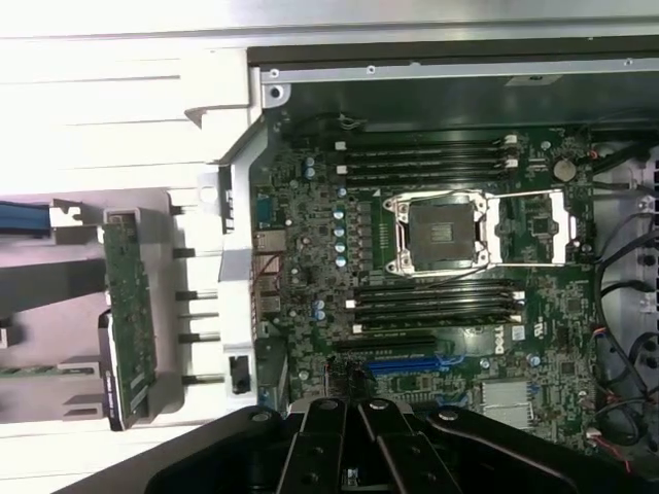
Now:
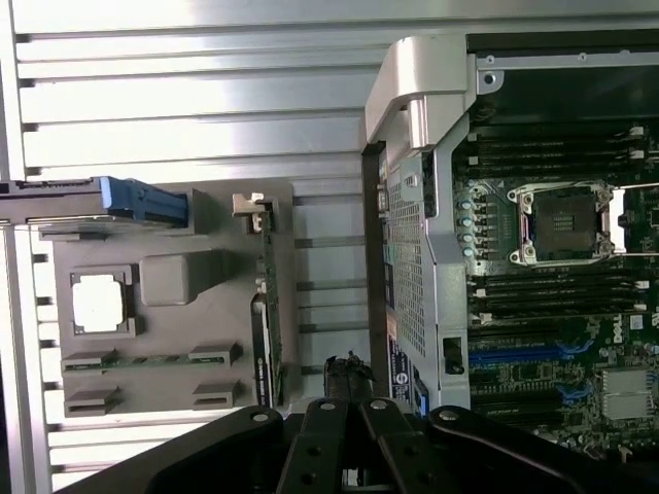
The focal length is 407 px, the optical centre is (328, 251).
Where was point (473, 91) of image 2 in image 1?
[258, 104]
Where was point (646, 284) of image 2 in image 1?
[521, 295]
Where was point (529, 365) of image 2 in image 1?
[408, 377]
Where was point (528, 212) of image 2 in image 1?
[405, 221]
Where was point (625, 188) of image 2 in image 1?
[500, 197]
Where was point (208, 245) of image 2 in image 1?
[82, 255]
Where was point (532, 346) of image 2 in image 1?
[411, 357]
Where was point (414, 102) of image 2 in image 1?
[203, 117]
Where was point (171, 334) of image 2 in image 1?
[48, 344]
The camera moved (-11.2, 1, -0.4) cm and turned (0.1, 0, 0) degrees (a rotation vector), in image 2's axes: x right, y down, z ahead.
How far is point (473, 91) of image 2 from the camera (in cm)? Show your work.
In image 1: (258, 104)
Lens distortion: small
With the camera's turn undone = (258, 104) rotated by (-0.1, 0, 0) degrees = (258, 105)
Disparity in x = 258 - 473 = -215 px
Pixels from centre = 258 - 328 = -70 px
Depth = (focal length * move right - pixels from centre * move ahead) / disparity = (407 * (-11.2) - (-70) * (-0.4)) / (-215) = (-4558.4 - 28) / (-215) = -4586.4 / (-215) = 21.3 cm
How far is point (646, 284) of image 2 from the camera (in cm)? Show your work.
In image 1: (521, 295)
Lens distortion: small
With the camera's turn undone = (521, 295) rotated by (-0.1, 0, 0) degrees = (521, 296)
Disparity in x = 521 - 646 = -125 px
Pixels from centre = 521 - 328 = 193 px
Depth = (focal length * move right - pixels from centre * move ahead) / disparity = (407 * (-11.2) - 193 * (-0.4)) / (-125) = (-4558.4 - (-77.2)) / (-125) = -4481.2 / (-125) = 35.8 cm
